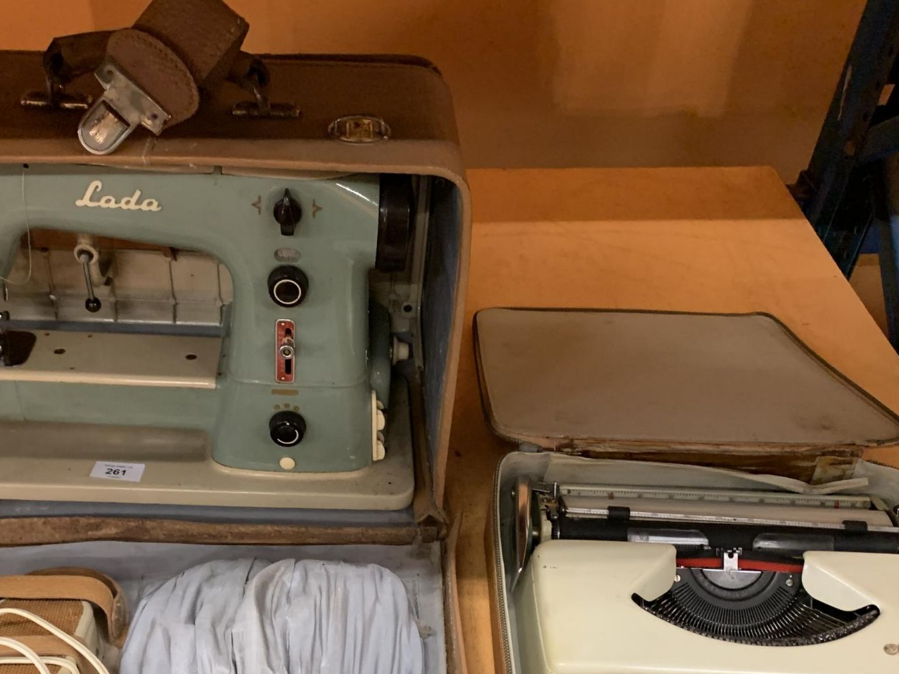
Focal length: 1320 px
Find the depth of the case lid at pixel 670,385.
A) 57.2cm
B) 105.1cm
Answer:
B
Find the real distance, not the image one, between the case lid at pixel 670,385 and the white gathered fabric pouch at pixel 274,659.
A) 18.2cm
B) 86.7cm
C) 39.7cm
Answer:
C
